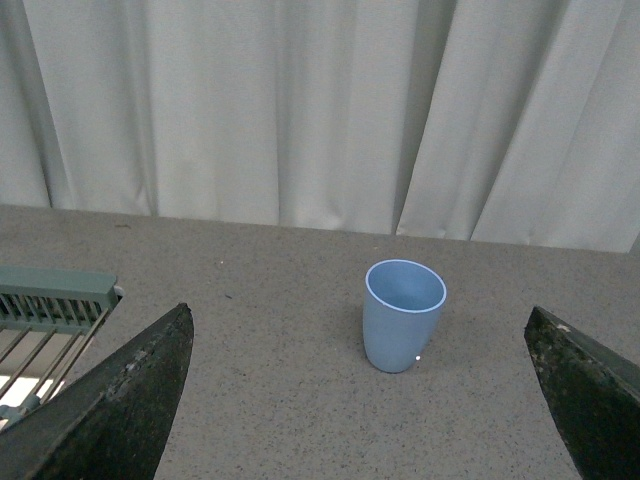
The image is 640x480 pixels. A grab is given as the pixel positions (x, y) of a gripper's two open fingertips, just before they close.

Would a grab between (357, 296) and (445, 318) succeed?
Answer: Yes

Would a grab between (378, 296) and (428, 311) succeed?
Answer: No

